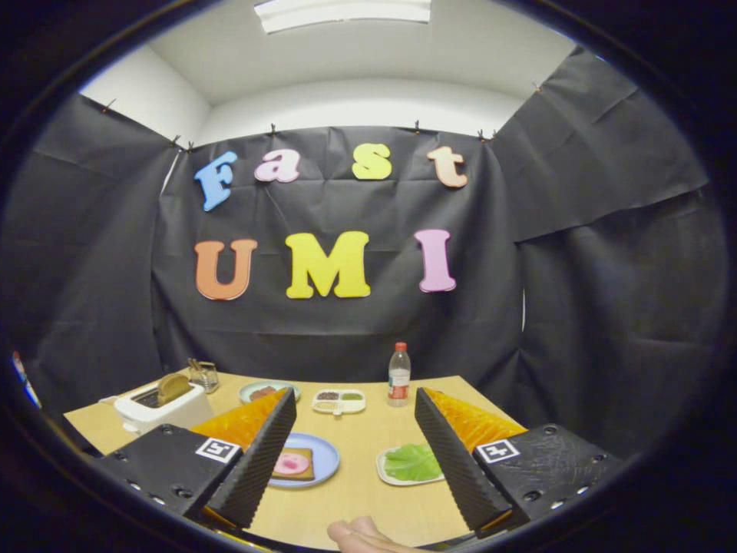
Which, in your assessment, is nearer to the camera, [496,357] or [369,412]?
[369,412]

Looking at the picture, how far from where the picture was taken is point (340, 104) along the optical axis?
45.62 inches

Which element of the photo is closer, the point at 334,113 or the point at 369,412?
the point at 369,412

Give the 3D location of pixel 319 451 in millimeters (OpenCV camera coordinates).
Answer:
(-99, 410, 374)

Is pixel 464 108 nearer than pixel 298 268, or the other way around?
pixel 298 268

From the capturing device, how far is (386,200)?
3.524 feet

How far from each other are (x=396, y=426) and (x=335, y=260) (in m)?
0.757

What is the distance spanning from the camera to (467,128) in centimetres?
113.1

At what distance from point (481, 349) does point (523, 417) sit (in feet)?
1.571

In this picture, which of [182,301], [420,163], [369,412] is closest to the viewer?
[369,412]

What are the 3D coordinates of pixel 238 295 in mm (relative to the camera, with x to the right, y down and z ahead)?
(-559, 90, 957)

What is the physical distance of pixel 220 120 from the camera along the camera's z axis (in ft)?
3.762

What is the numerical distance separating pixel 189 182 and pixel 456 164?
56.05 inches

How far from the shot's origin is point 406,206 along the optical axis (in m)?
1.070

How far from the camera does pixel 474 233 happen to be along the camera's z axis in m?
1.049

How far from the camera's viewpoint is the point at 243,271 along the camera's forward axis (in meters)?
0.976

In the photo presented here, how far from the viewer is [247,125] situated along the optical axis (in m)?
1.122

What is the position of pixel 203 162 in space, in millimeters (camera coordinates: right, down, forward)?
(-927, -748, 1007)

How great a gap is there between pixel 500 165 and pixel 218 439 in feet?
4.751

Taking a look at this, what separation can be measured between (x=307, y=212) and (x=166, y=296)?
81.4 cm

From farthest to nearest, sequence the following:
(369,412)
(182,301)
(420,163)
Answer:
(420,163), (182,301), (369,412)

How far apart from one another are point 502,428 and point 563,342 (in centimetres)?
96.8

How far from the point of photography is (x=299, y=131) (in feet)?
3.513
